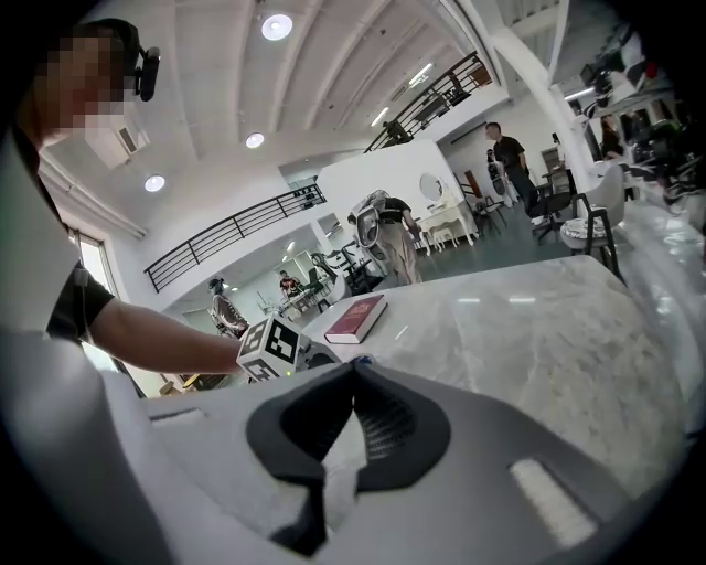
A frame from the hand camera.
**Let me know the depth of pixel [427, 212]. Answer in m. Answer in JSON.**
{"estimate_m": 3.29}

**Work out how far pixel [484, 310] is from pixel [381, 323]. Answer in m. Answer in JSON.**
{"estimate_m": 0.32}

**What is the distance between pixel [344, 146] and pixel [475, 269], measured point to point? Answer in m. Answer in JSON.**
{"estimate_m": 7.91}

**please estimate depth for pixel [475, 269]
Answer in m. Answer in JSON.**
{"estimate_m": 1.92}

**Find the distance between pixel [301, 223] and the camera. Answer in m. Answer in JSON.**
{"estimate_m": 5.31}

**Tell me how far it is between pixel [431, 245] and pixel [301, 223]. Answer in m. Answer in JSON.**
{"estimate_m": 4.11}

